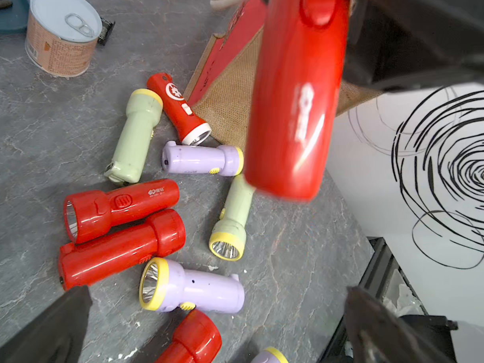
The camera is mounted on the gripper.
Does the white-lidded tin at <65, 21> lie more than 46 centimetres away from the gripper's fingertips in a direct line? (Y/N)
N
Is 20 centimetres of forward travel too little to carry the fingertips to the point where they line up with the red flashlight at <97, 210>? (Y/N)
N
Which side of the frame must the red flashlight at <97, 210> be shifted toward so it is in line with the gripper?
right
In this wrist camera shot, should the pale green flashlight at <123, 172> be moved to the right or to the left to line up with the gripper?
right
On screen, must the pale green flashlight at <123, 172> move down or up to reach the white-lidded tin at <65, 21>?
up
